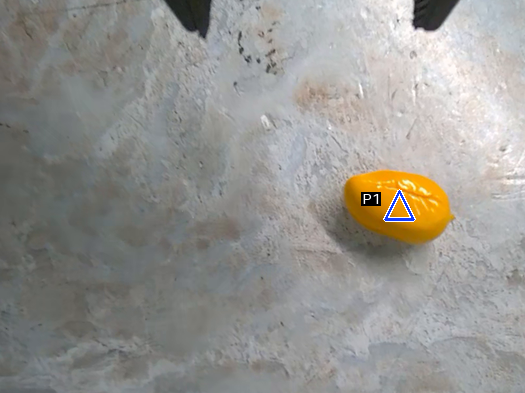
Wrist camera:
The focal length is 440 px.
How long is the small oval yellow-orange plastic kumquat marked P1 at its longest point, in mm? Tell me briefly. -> Somewhere around 39 mm.
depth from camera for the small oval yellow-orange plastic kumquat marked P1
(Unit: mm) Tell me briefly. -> I'd say 150 mm.
